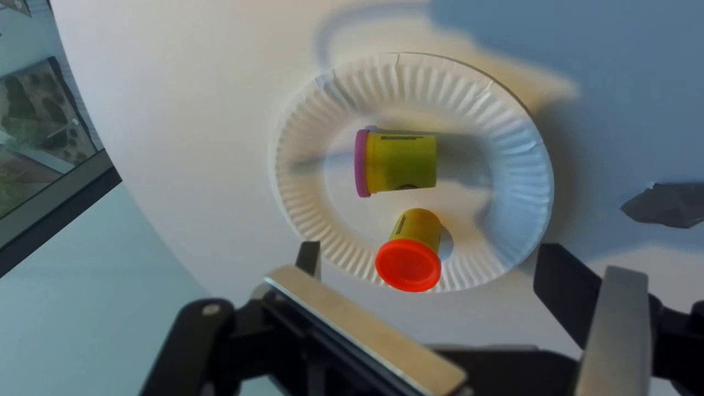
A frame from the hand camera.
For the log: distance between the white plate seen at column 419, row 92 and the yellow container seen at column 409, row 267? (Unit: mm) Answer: 129 millimetres
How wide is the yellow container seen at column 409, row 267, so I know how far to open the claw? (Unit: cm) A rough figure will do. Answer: Just about 4 centimetres.
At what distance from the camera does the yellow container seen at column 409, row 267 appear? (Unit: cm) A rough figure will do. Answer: The depth is 31 centimetres.
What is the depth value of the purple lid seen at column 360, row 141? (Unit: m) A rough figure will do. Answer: Estimated at 0.27 metres.
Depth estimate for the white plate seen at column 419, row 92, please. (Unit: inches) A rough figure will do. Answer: Maybe 11 inches.
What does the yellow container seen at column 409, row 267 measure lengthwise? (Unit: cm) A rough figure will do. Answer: My estimate is 7 centimetres.
